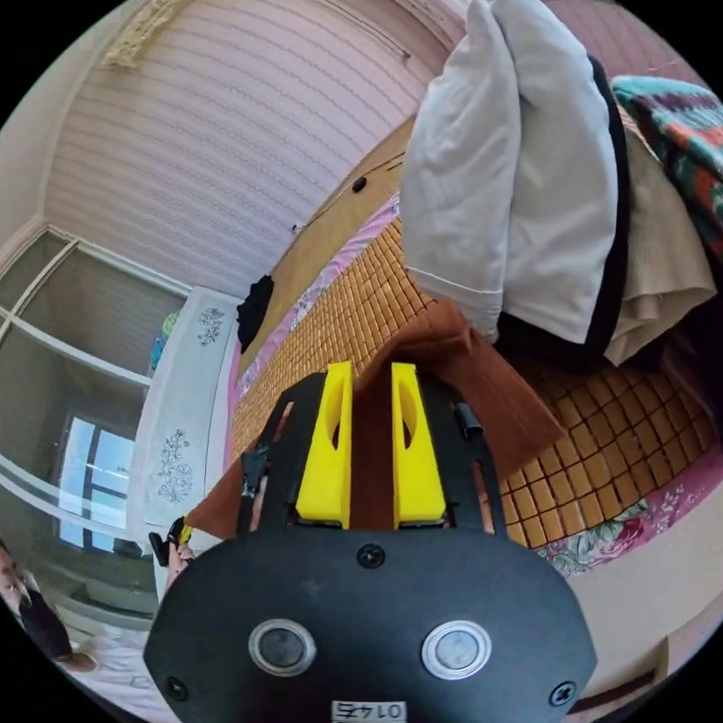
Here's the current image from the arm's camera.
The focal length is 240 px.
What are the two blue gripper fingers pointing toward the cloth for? The fingers are yellow, not blue; they seem to be for gripping.
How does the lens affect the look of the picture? It gives a round fisheye view with curved lines and black corners.
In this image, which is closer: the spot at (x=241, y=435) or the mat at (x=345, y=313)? Comparing the spot at (x=241, y=435) with the mat at (x=345, y=313), the nearer to the camera is the mat at (x=345, y=313).
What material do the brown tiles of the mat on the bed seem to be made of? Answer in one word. Bamboo
